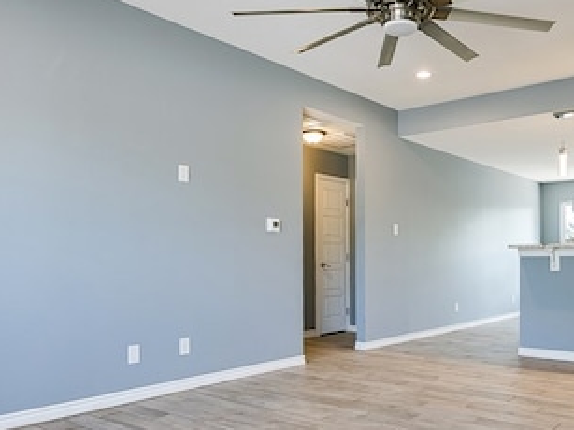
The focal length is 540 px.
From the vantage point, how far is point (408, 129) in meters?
6.21

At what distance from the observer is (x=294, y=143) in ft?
16.7

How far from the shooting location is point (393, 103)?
19.8 feet

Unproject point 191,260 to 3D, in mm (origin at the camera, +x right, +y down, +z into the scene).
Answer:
(-693, 364, 4288)

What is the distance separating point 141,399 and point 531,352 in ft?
11.7

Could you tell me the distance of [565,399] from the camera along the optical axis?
3332 millimetres

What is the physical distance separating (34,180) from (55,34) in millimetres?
929

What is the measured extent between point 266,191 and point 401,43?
167 centimetres

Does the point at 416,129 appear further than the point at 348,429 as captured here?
Yes

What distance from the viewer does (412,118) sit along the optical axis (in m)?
6.18

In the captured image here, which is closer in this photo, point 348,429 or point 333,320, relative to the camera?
point 348,429

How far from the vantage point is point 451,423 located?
2969mm

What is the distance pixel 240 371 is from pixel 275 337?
0.47 meters

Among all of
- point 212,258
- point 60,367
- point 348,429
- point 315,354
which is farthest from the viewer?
point 315,354

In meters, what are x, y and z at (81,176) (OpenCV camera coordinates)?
(-1.27, -0.23, 3.76)

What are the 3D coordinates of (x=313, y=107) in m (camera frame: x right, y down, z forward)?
(0.29, -1.02, 5.32)

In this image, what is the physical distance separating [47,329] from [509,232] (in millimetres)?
7423

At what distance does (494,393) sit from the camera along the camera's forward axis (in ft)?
11.8

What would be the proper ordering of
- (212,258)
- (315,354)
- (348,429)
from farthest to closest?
(315,354) → (212,258) → (348,429)

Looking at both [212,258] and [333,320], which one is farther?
[333,320]

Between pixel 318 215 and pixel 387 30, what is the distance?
14.7 feet

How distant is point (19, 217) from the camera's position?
3499 millimetres

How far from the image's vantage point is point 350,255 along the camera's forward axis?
7.57 m
